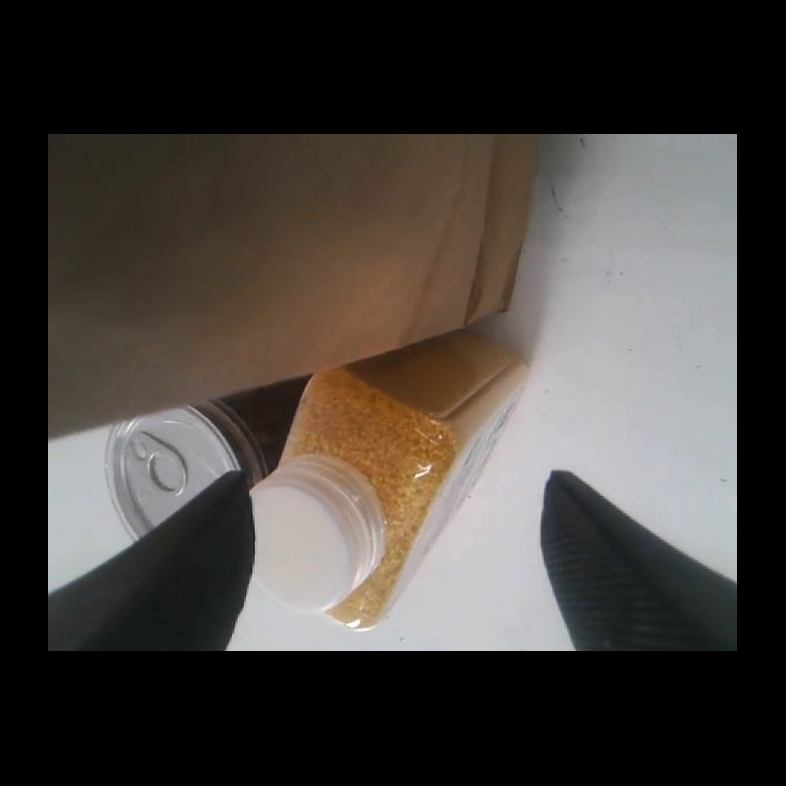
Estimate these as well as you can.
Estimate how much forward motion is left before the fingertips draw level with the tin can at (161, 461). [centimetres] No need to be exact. Approx. 9 cm.
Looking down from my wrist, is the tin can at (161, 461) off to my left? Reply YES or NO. YES.
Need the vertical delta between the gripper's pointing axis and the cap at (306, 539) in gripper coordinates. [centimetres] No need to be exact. Down 2 cm.
